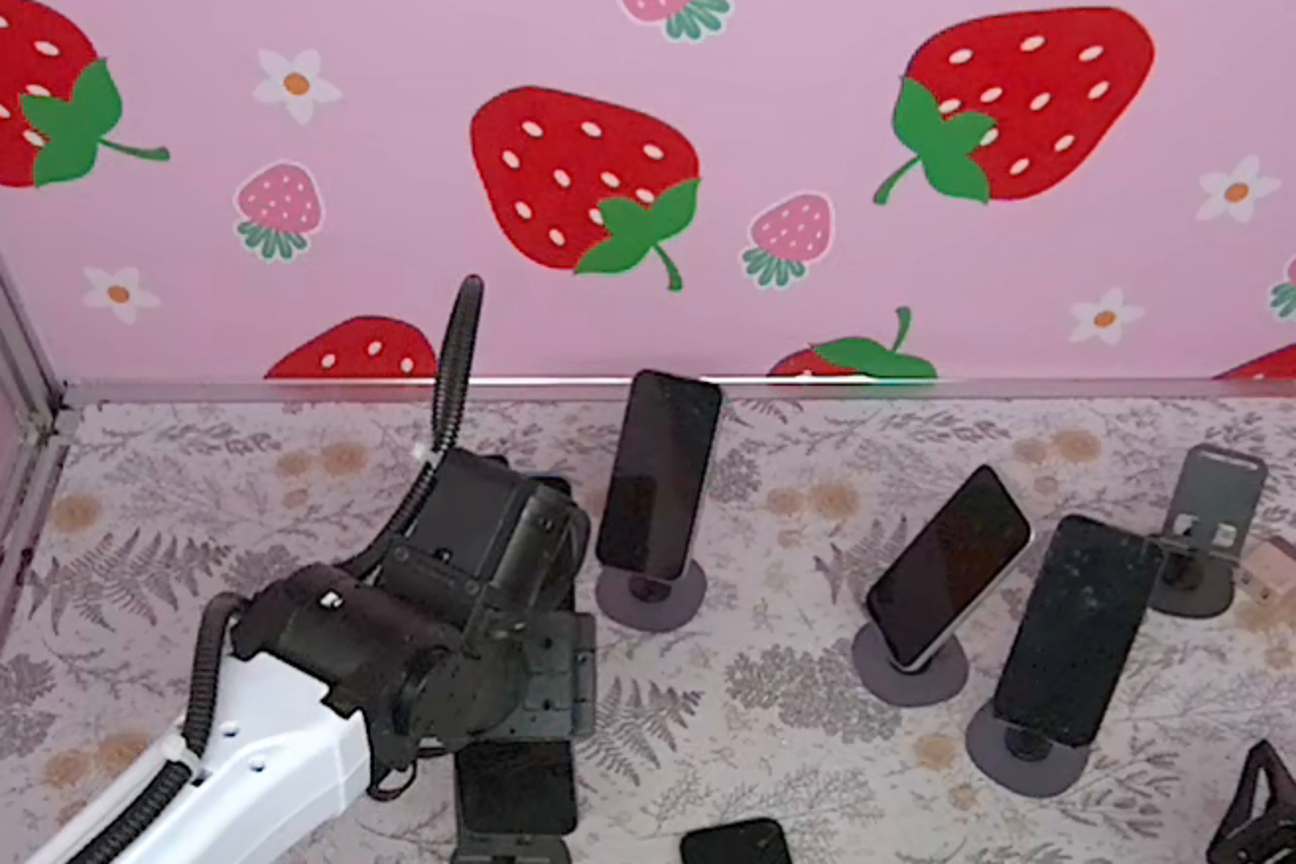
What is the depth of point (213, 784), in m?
0.506
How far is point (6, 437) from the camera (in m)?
1.250
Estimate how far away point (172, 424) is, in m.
1.209
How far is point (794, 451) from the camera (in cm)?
120.1
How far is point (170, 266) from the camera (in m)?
1.171
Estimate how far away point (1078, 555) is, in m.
0.933
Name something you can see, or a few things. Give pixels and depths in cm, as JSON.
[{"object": "black phone on right stand", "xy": [1080, 620], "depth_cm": 93.8}, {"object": "grey back centre stand", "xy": [645, 601], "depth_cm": 110.1}, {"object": "grey round right phone stand", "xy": [1040, 766], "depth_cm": 100.3}, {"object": "grey centre phone stand", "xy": [903, 689], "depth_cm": 103.9}, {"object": "black phone", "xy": [654, 493], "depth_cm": 113.3}]
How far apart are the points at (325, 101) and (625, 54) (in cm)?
22.5
